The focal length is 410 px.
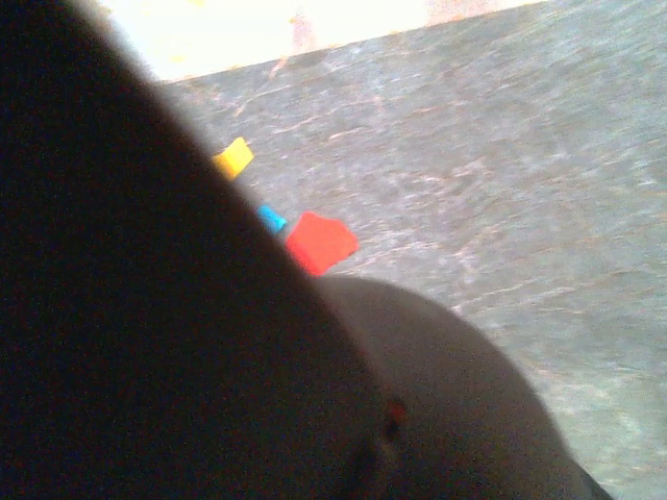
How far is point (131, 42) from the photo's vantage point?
0.521 m

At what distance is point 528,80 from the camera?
0.374 meters

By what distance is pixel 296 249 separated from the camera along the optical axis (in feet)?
1.152

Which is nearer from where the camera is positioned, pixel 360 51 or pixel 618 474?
pixel 618 474

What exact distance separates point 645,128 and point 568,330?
18.2 centimetres

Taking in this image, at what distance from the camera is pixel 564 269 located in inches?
11.04

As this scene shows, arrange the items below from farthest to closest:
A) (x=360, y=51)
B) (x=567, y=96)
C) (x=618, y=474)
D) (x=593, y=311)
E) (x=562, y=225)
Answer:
(x=360, y=51) → (x=567, y=96) → (x=562, y=225) → (x=593, y=311) → (x=618, y=474)

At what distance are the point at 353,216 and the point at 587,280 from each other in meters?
0.181

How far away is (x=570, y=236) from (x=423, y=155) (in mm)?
139

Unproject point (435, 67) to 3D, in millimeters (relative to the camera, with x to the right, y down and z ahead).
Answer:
(101, -186, 419)

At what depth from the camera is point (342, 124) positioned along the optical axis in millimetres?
415

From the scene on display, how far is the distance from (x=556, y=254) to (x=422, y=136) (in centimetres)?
15.9

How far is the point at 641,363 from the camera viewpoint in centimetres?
24.0

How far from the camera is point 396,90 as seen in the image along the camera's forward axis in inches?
16.47

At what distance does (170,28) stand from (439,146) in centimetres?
37.3

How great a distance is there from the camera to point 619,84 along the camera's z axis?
13.51 inches

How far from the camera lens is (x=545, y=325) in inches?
10.46

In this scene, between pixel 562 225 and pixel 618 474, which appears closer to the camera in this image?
pixel 618 474

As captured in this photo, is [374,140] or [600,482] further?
[374,140]

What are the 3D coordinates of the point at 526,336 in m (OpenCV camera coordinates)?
(0.124, 0.059, 0.266)

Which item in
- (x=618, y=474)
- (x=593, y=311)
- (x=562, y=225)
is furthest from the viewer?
(x=562, y=225)

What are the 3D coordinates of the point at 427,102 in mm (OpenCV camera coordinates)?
(88, -140, 396)

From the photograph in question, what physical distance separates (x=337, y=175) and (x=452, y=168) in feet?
0.344
